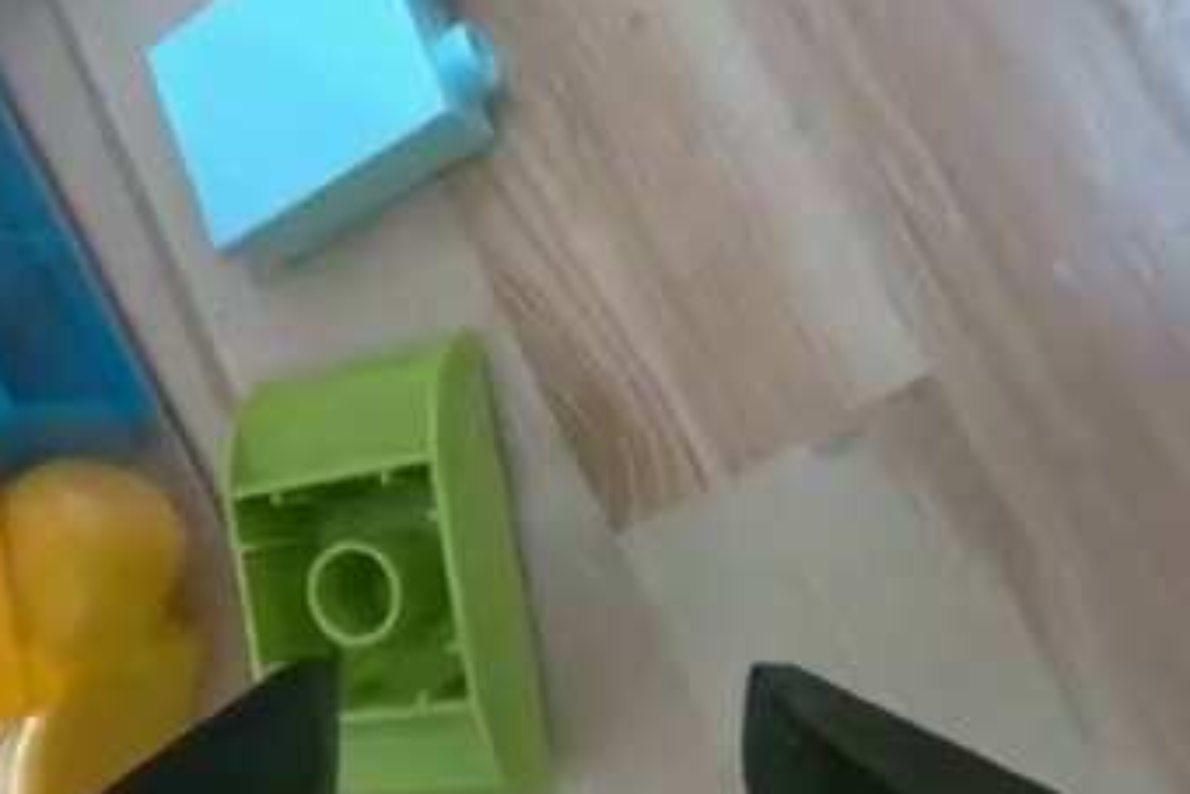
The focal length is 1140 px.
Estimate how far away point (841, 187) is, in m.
0.14
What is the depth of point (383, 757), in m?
0.14
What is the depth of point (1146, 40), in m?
0.12
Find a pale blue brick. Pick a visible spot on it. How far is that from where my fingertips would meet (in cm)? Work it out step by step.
Where the fingertips would meet: pixel (548, 709), depth ≈ 10.9 cm
Pale blue brick: pixel (323, 78), depth ≈ 15.0 cm
Forward = object depth - fingertip depth = 15.0 - 10.9 = 4.1 cm
Right of the fingertips ≈ -2.6 cm
Down from the fingertips ≈ -7.6 cm
Straight-line distance = √(forward² + right² + down²) = √(4.1² + (-2.6)² + (-7.6)²) = 9.0 cm
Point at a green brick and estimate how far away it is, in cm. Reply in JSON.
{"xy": [386, 596], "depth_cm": 14.5}
